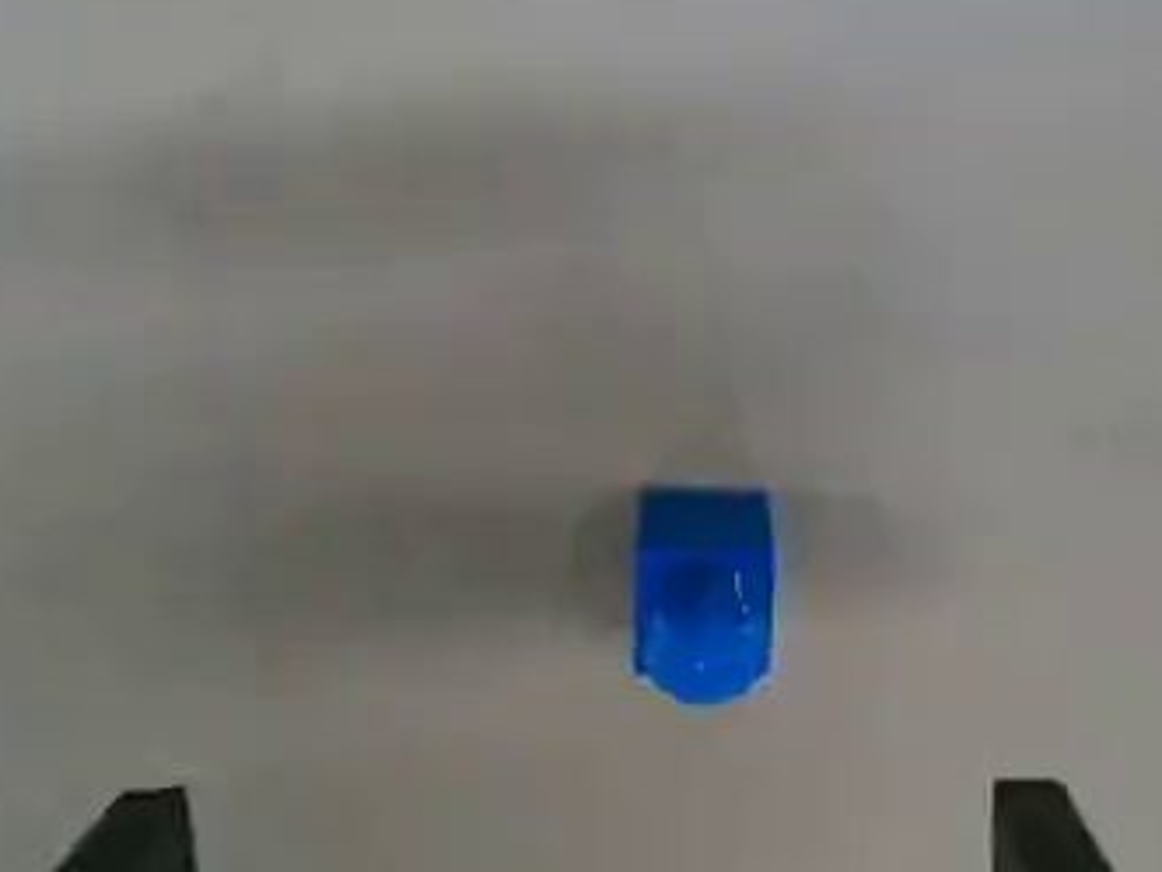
Question: Not the length, the width: how wide is the blue block?
Answer: about 30 mm

